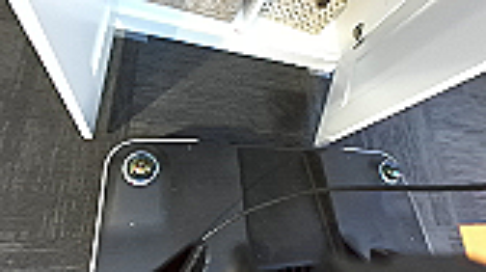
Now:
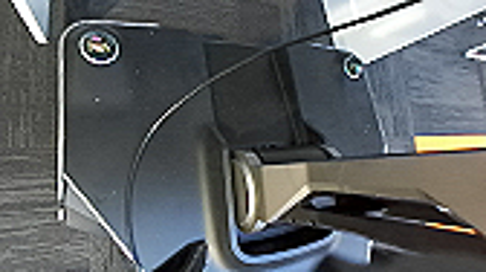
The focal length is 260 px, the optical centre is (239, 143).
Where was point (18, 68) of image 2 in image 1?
[63, 157]
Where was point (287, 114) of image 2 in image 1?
[323, 225]
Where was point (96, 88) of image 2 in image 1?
[133, 210]
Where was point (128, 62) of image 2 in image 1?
[166, 180]
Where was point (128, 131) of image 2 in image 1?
[159, 258]
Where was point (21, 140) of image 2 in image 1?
[53, 229]
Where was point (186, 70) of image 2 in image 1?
[221, 186]
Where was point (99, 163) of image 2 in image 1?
out of view
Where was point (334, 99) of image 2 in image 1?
[372, 209]
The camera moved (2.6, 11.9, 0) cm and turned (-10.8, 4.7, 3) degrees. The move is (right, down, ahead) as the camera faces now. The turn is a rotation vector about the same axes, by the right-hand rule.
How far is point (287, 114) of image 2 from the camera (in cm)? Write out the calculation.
Match in image 1: (323, 225)
Lens distortion: small
Without the rotation = (323, 225) rotated by (10.8, -4.7, -3) degrees = (300, 169)
Disparity in y = 169 − 114 = 55 px
Pixels from centre = 169 − 143 = 26 px
Depth = (focal length × move down − pixels from centre × move ahead) / disparity = (260 × 11.9 − 26 × 0) / 55 = (3094 − 0) / 55 = 3094 / 55 = 56.3 cm
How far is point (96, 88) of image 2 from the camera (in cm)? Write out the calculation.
Match in image 1: (133, 210)
Lens distortion: small
Without the rotation = (133, 210) rotated by (10.8, -4.7, -3) degrees = (114, 167)
Disparity in y = 167 − 88 = 79 px
Pixels from centre = 167 − 143 = 24 px
Depth = (focal length × move down − pixels from centre × move ahead) / disparity = (260 × 11.9 − 24 × 0) / 79 = (3094 − 0) / 79 = 3094 / 79 = 39.2 cm
